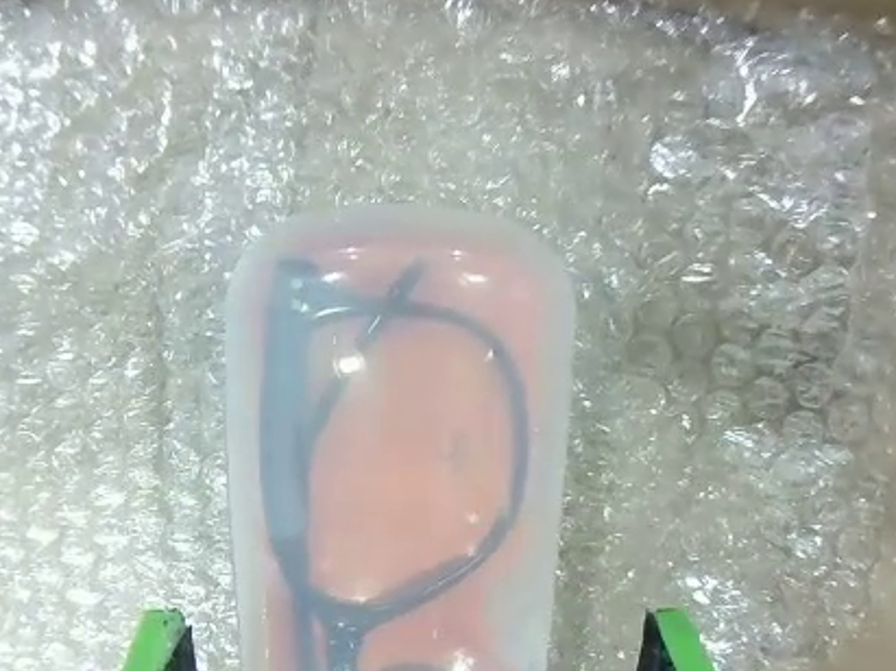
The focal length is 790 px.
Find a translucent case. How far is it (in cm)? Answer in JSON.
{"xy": [397, 336], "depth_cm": 13.7}
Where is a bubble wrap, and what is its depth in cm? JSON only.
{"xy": [801, 212], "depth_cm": 14.3}
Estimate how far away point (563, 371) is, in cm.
14.7
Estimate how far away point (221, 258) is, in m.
0.147
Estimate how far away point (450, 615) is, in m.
0.153
